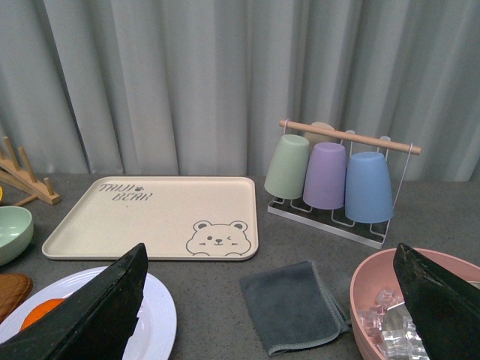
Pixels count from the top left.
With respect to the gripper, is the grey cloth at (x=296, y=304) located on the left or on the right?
right

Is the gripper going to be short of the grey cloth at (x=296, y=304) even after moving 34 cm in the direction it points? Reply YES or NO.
NO.

